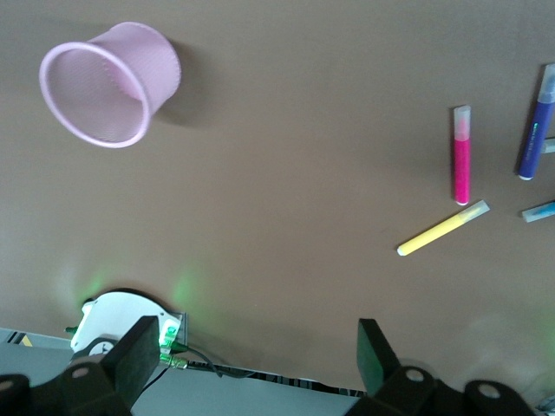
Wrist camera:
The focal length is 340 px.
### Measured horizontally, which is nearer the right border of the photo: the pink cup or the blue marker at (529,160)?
The blue marker

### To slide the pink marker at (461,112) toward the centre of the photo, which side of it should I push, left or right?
Right

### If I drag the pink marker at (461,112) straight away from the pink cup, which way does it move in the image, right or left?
Right

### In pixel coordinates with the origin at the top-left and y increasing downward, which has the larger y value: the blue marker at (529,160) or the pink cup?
The blue marker

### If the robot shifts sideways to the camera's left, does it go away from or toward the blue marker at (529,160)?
Away from

